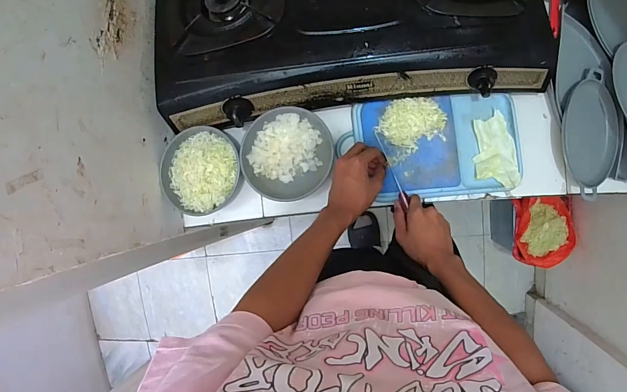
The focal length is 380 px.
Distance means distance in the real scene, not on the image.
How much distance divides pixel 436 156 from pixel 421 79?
0.14m

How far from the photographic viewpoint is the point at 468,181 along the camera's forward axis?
0.66m

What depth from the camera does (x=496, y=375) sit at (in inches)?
11.53

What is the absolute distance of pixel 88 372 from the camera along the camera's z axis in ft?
5.30

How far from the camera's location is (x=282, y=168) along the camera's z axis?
2.275ft

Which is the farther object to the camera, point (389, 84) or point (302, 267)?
point (389, 84)

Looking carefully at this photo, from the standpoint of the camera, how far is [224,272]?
5.398 feet

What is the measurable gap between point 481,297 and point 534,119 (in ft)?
1.34

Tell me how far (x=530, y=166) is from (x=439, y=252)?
29.0 cm

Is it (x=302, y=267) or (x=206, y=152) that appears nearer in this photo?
(x=302, y=267)

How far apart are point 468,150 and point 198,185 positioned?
0.50 metres

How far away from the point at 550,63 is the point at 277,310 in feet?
2.03

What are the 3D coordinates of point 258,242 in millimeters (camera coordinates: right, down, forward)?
(-235, 192, 1595)

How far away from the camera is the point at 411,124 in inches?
25.47

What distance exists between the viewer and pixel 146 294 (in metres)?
1.70

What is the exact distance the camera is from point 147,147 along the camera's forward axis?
64.8cm

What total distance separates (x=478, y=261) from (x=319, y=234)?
1.18 meters

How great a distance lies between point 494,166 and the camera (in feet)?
2.13

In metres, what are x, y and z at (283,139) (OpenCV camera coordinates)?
(-0.055, -0.101, 0.674)

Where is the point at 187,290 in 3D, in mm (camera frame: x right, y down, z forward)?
(-587, 416, 1645)
